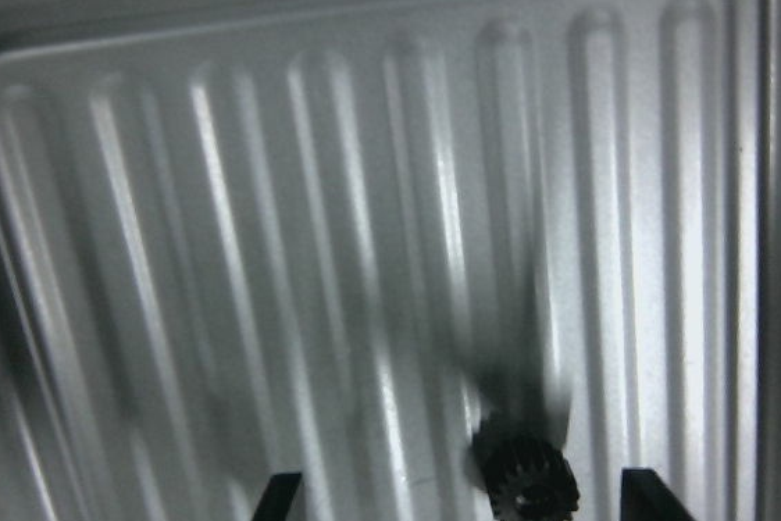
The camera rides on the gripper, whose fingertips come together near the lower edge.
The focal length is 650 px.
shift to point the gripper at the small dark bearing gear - 1.5 cm right / 0.9 cm up
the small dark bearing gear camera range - 15.0 cm
